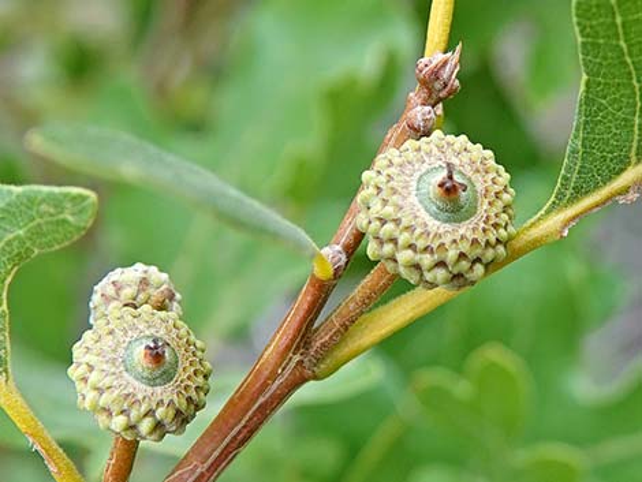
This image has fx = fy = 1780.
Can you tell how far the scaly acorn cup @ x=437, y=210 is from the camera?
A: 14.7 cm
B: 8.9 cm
A
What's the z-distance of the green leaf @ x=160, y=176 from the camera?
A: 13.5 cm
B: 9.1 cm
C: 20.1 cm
A
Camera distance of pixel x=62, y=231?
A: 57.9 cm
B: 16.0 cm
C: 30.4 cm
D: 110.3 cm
B
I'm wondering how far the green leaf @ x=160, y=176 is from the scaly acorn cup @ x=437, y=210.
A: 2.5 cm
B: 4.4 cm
A
